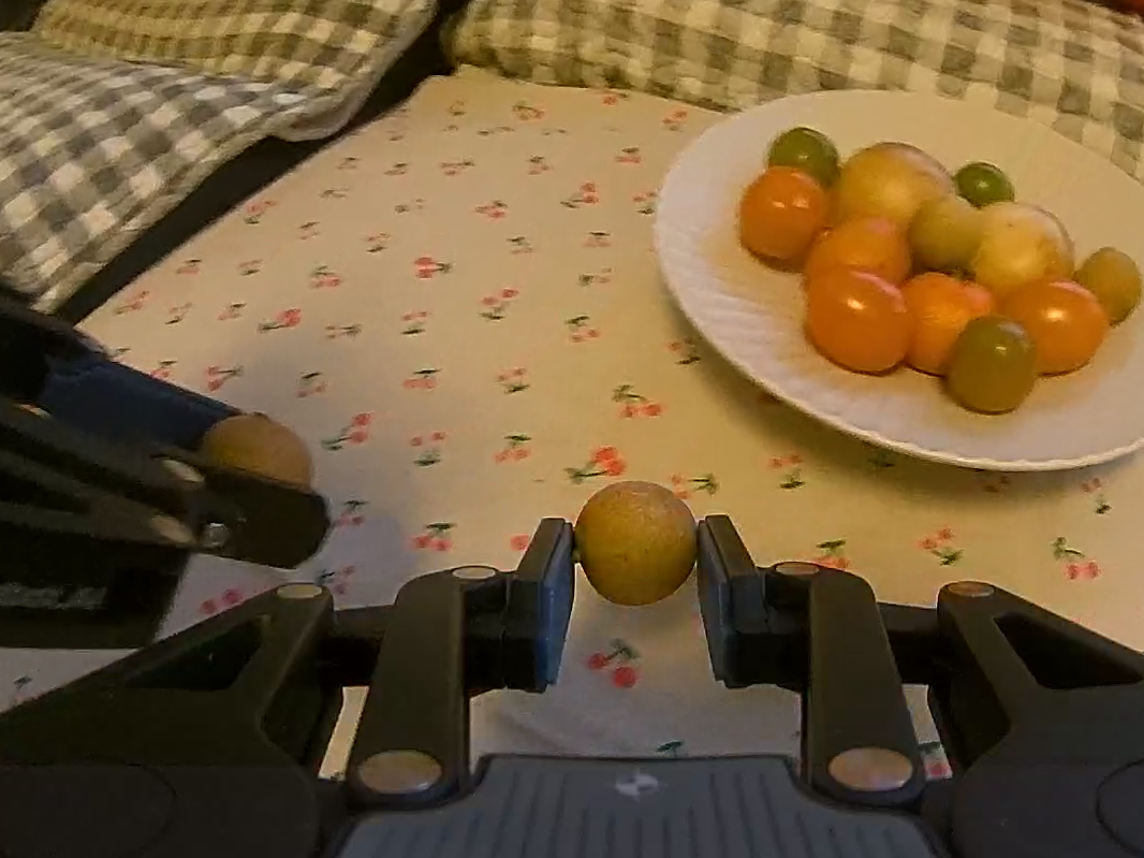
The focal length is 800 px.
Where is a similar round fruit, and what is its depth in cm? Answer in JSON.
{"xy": [856, 314], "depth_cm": 23.6}
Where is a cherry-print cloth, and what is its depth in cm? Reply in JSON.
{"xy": [445, 299], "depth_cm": 31.4}
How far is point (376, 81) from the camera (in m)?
0.419
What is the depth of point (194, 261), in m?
0.341
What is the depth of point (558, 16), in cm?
42.2
